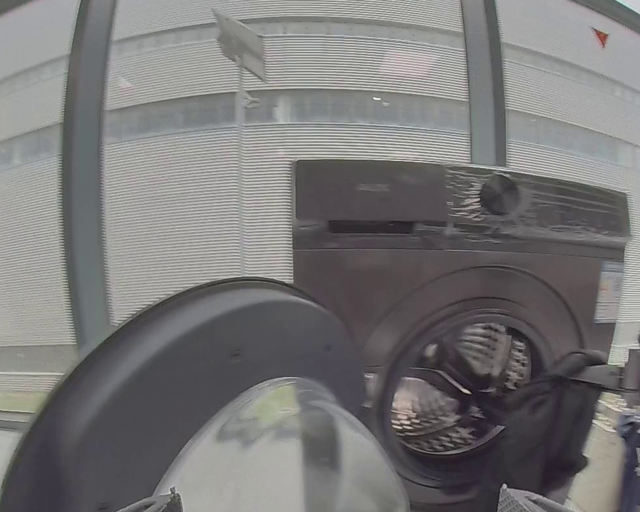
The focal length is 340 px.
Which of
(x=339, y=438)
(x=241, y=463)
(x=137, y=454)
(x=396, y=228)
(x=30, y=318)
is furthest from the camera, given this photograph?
(x=30, y=318)

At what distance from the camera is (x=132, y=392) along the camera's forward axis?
0.16m

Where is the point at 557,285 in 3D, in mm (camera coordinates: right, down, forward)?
(381, 33, 472)

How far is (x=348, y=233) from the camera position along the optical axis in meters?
0.46

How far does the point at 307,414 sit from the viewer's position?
0.27 metres

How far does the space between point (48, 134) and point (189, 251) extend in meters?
0.72

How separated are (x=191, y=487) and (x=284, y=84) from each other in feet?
4.18

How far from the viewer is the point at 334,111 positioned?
1199mm

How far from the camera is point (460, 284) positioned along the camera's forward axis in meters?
0.47

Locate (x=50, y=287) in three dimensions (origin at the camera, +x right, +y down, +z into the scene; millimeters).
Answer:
(-1017, 72, 1079)

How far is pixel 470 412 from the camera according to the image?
2.559ft

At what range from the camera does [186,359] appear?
0.20 metres

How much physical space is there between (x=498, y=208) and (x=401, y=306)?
198mm

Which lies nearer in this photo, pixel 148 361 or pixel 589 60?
pixel 148 361

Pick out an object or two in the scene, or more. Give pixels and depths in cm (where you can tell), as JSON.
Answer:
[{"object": "open door", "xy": [229, 479]}, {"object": "machine", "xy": [461, 271], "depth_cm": 47.0}]

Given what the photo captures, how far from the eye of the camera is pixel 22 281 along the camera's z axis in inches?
42.02

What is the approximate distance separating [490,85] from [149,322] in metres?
1.36

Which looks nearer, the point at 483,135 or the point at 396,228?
the point at 396,228
